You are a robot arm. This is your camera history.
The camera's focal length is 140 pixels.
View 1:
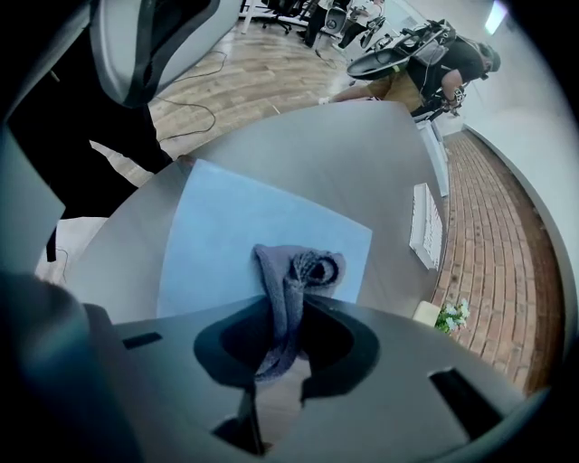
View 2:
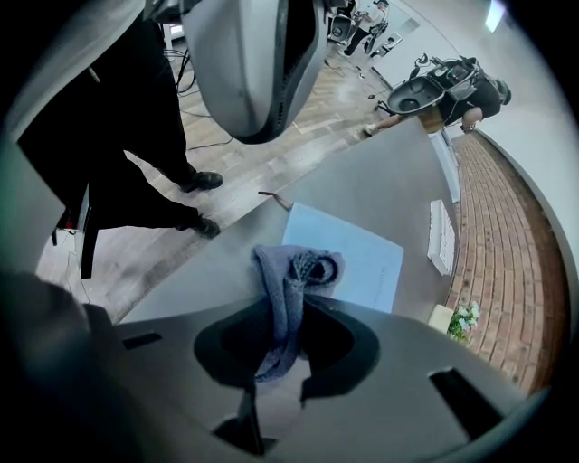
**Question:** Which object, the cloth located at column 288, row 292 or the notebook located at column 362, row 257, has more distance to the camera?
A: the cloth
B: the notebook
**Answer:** B

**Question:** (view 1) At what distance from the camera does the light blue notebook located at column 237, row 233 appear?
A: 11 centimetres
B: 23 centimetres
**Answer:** A

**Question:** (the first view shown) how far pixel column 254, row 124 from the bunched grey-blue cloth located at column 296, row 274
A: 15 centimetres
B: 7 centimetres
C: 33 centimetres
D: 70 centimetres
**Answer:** A

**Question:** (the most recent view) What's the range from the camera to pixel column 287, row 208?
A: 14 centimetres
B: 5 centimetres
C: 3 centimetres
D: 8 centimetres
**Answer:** A

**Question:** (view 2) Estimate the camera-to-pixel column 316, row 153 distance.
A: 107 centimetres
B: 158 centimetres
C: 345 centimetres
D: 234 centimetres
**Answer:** A

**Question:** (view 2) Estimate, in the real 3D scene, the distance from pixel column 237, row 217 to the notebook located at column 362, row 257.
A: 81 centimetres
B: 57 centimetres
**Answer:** A

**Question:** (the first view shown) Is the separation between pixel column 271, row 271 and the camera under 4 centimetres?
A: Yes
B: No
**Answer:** B

